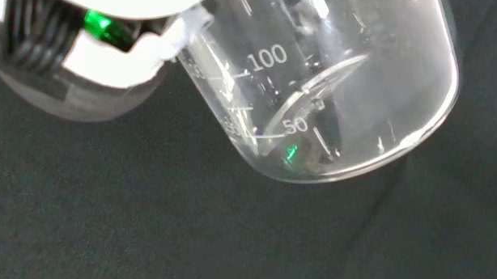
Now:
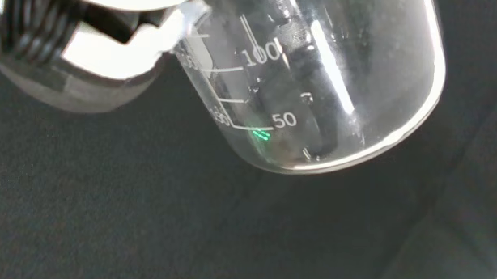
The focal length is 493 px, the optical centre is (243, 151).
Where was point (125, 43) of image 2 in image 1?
[127, 51]
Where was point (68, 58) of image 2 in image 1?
[69, 67]
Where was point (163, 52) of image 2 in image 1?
[164, 61]
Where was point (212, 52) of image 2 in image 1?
[217, 59]
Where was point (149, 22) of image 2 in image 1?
[151, 30]
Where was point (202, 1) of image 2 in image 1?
[205, 9]
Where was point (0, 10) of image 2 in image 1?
[1, 18]
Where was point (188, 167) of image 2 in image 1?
[244, 246]
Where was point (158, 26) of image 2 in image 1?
[160, 34]
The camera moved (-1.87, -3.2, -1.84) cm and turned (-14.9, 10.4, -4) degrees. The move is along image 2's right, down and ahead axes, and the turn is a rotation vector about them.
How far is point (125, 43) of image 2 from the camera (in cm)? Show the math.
In image 1: (127, 51)
Lens distortion: small
Corrected for the turn = (127, 51) rotated by (14.9, -10.4, 4) degrees = (23, -119)
Parallax in y = -119 - 43 = -162 px
Pixels from centre = -119 - 151 = -270 px
Depth = (focal length * move down - pixels from centre * move ahead) / parallax = (493 * (-3.2) - (-270) * (-1.84)) / (-162) = (-1577.6 - 496.8) / (-162) = -2074.4 / (-162) = 12.8 cm
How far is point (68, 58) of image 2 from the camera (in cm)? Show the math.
In image 1: (69, 67)
Lens distortion: small
Corrected for the turn = (69, 67) rotated by (14.9, -10.4, 4) degrees = (-50, -108)
Parallax in y = -108 - 58 = -166 px
Pixels from centre = -108 - 151 = -259 px
Depth = (focal length * move down - pixels from centre * move ahead) / parallax = (493 * (-3.2) - (-259) * (-1.84)) / (-166) = (-1577.6 - 476.56) / (-166) = -2054.16 / (-166) = 12.4 cm
